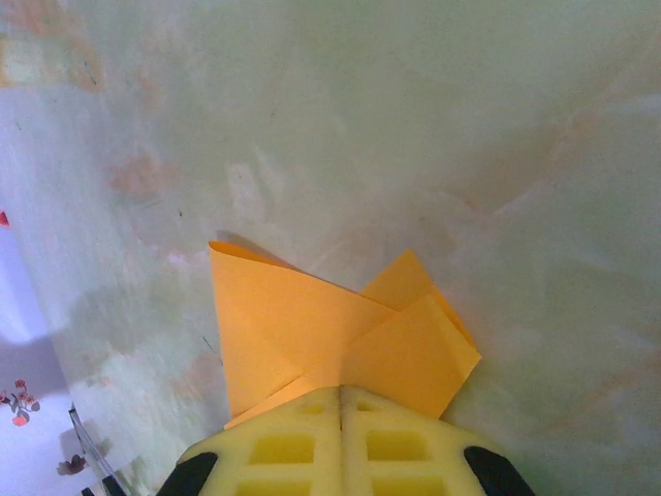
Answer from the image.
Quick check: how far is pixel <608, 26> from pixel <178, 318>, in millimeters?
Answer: Roughly 160 millimeters
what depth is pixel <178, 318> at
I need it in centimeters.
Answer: Roughly 16 centimeters
